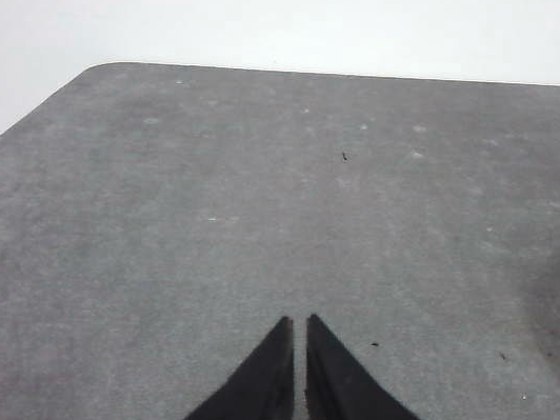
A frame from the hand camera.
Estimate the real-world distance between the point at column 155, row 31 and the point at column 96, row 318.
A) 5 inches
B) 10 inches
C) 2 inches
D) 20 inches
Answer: D
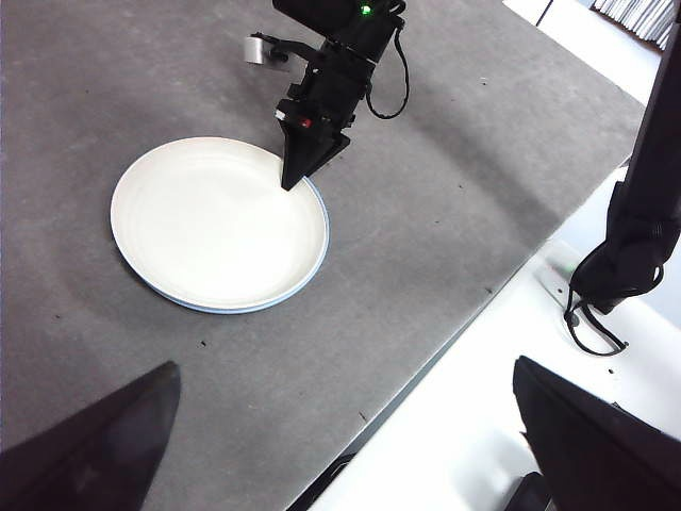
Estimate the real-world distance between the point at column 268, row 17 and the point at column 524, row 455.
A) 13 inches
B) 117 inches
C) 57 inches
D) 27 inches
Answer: D
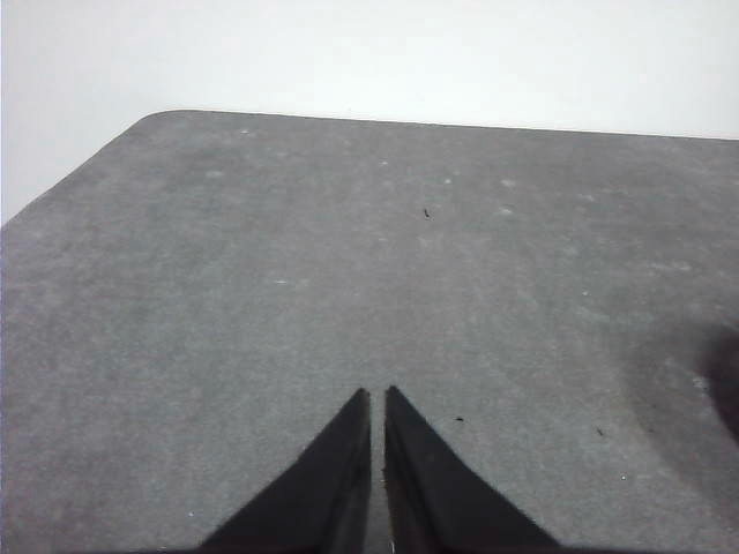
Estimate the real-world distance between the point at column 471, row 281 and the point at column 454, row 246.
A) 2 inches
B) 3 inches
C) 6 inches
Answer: A
